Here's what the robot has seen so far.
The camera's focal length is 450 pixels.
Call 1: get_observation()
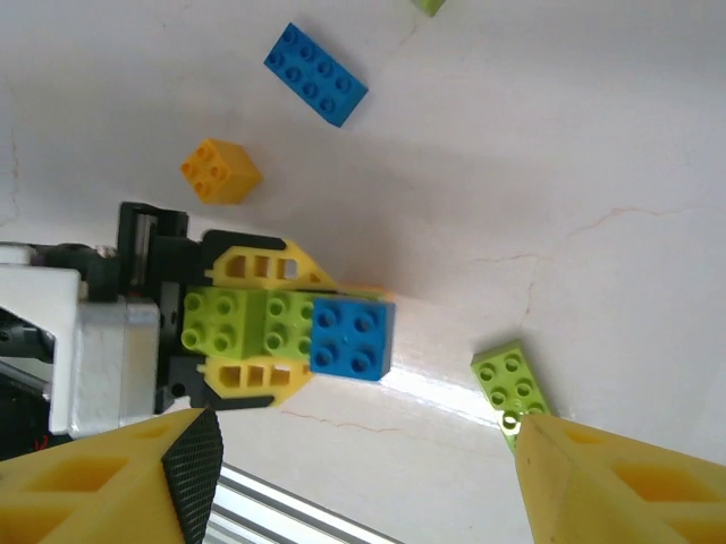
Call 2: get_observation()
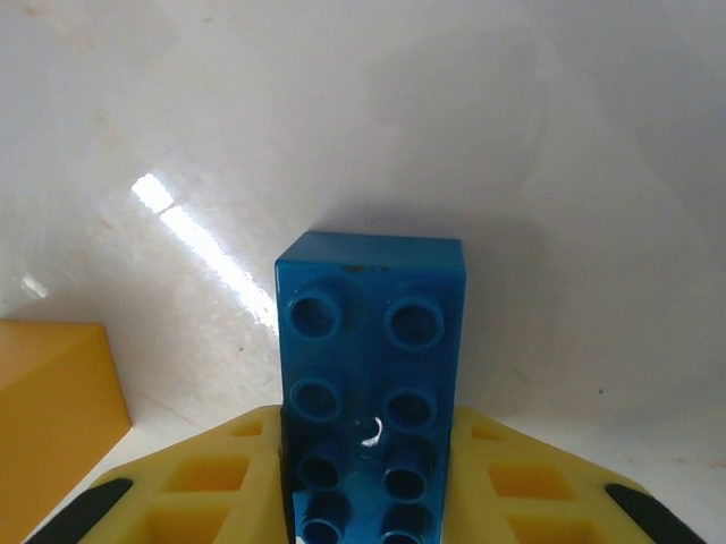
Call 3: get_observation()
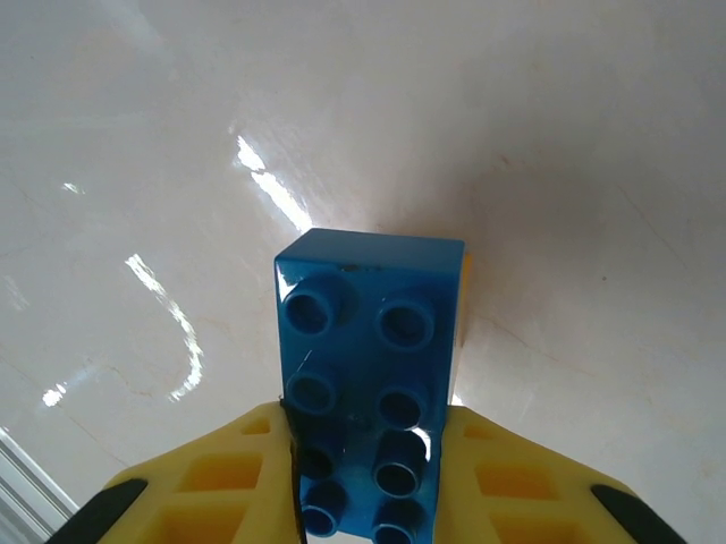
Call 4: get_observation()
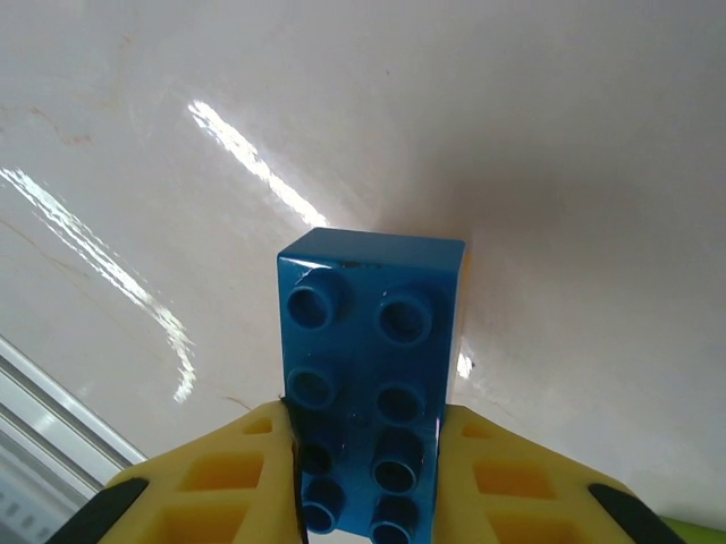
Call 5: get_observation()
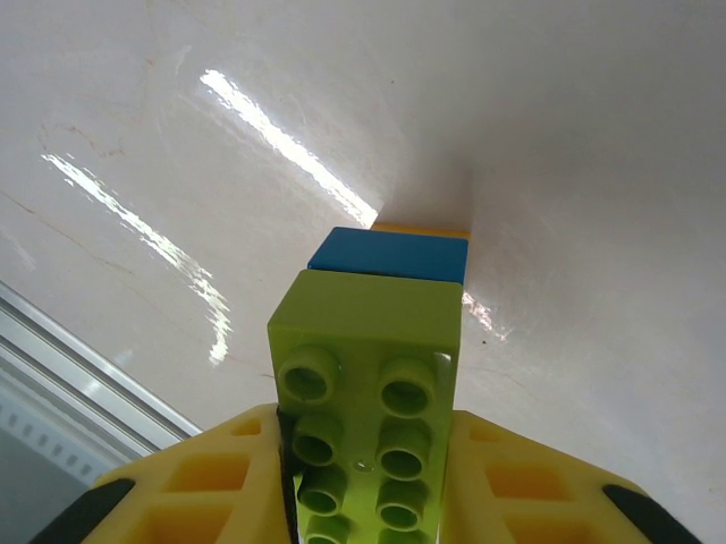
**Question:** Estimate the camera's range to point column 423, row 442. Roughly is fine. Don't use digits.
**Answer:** Eight centimetres.

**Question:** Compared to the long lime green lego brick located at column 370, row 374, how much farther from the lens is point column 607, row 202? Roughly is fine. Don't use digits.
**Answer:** Five centimetres.

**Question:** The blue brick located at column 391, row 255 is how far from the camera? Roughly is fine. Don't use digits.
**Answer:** Ten centimetres.

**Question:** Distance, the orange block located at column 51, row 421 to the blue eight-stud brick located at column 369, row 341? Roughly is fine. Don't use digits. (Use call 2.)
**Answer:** Seven centimetres.

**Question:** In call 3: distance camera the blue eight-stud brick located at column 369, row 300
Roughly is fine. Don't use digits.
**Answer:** Seven centimetres.

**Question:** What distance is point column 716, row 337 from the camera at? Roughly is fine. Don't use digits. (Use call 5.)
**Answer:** Fourteen centimetres.

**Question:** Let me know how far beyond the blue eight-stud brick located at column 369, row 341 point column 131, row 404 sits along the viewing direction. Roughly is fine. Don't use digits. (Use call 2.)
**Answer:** Four centimetres.

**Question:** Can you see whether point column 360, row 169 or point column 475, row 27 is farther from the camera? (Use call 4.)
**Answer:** Point column 360, row 169.

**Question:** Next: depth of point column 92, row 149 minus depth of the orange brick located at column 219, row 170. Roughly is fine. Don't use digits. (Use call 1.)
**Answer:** Nine centimetres.

